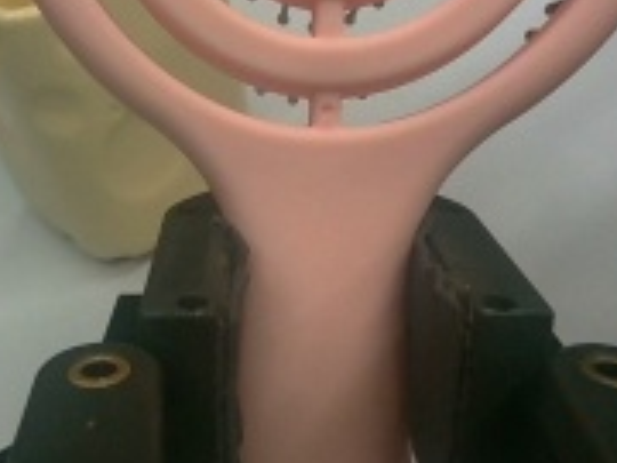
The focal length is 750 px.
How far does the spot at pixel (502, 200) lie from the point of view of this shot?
11.4 inches.
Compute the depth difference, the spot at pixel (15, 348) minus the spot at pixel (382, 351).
6.7 inches.
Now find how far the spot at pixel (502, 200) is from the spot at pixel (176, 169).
4.8 inches.
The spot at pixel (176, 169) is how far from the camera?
10.5 inches.
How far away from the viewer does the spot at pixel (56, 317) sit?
10.6 inches.
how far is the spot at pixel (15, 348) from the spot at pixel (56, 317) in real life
0.7 inches.
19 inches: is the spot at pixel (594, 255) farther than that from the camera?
No.
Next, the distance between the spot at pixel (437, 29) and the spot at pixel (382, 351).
1.5 inches.
